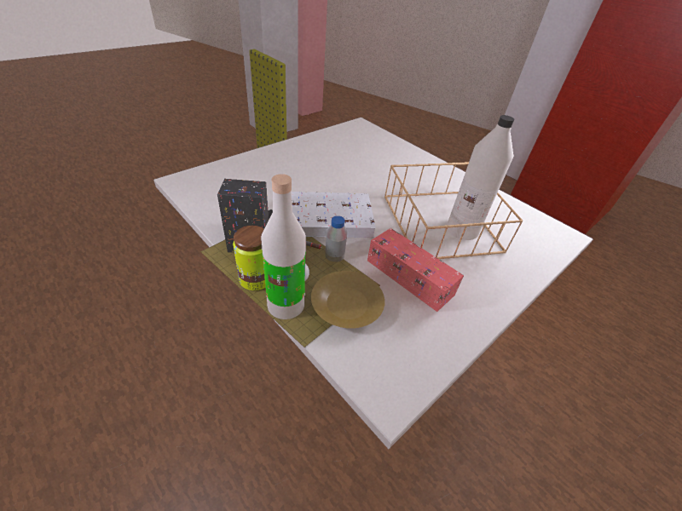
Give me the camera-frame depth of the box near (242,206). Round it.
approximately 30 in
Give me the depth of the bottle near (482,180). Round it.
approximately 33 in
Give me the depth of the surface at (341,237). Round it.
approximately 32 in
